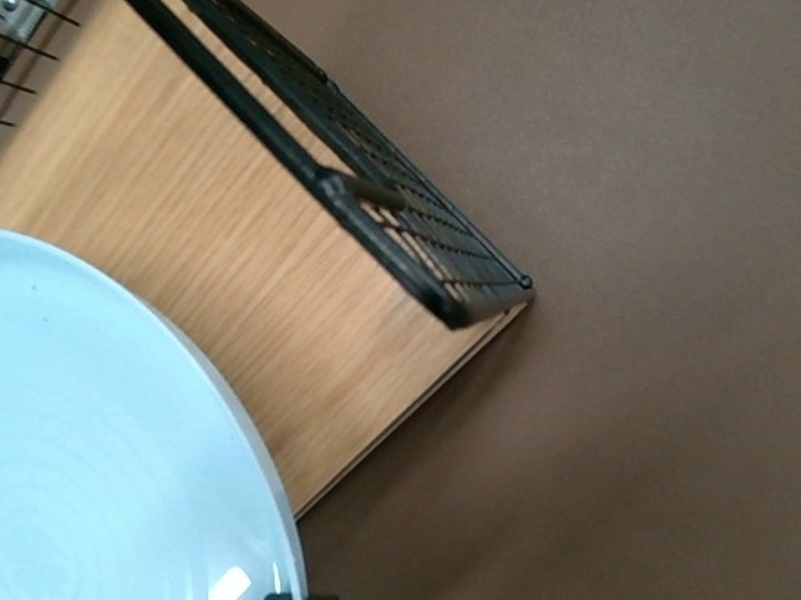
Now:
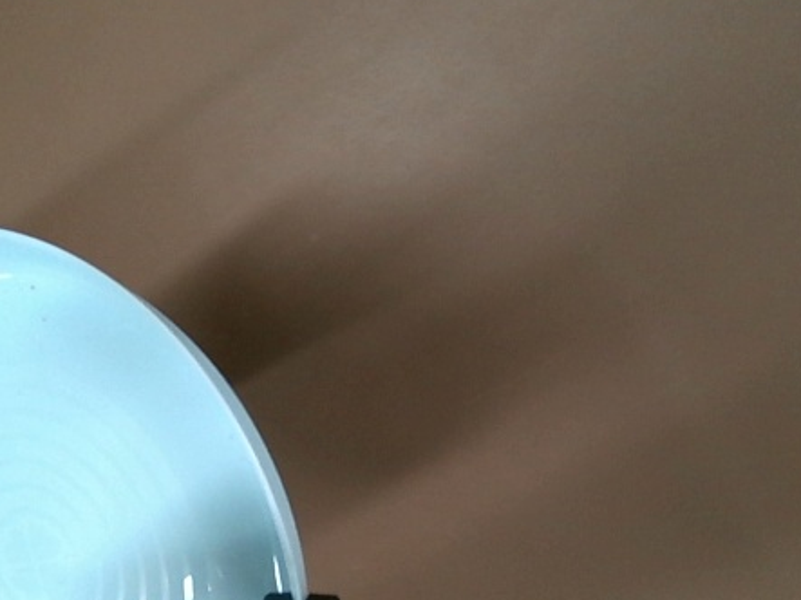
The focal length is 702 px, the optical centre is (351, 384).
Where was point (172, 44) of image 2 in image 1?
out of view
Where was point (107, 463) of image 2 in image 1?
moved
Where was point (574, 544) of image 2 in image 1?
out of view
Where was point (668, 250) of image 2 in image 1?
out of view
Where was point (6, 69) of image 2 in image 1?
out of view
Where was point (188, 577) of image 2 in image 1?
moved
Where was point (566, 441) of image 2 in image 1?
out of view
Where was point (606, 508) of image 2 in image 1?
out of view
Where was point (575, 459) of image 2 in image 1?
out of view
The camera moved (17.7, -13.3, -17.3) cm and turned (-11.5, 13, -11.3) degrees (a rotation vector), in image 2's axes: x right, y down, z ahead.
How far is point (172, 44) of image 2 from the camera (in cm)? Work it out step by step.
Same point in image 1: out of view, so can't triangulate
Depth by eye ≈ 42.9 cm
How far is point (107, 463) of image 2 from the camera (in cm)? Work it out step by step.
Same point in image 1: it moved, so can't triangulate
Depth by eye ≈ 18.8 cm
